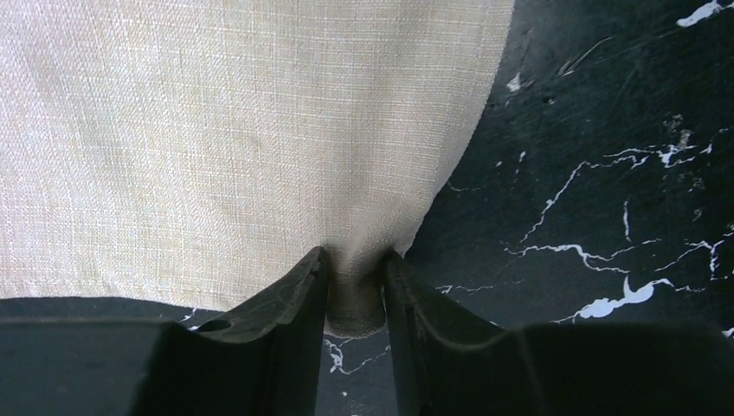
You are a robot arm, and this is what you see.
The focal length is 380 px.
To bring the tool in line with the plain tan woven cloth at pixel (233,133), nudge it left.
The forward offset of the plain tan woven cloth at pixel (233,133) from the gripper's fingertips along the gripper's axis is 1.0 inches.
